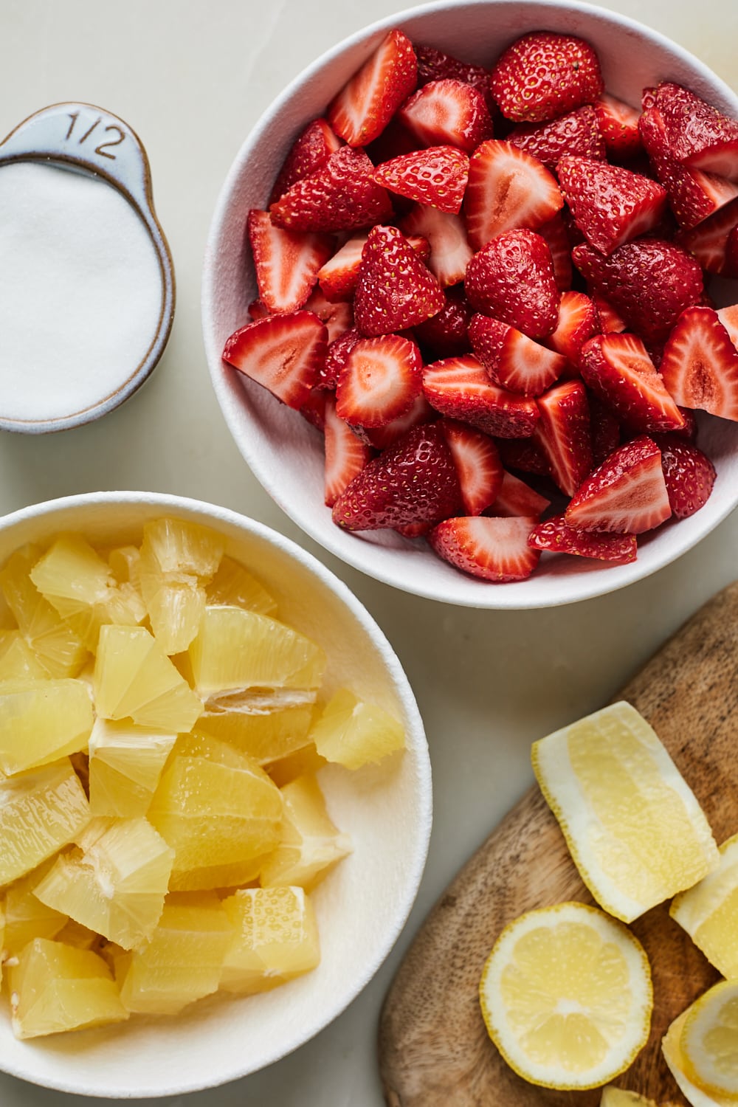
- In this picture, how far from the camera is the strawberry at 643,283 (inches)?
- 15.4 inches
- How far is the yellow citrus chunk at 623,810 to the halved strawberry at 375,91 (inches)?
- 8.4 inches
- Please report the distance between the lens and the round lemon slice at 567,996. Measure in inches.
- 17.2 inches
- I'm checking: the halved strawberry at 375,91 further than 8 inches from the camera?
- yep
- Distance from camera to the point at 427,216: does it exceed 40 inches?
- nope
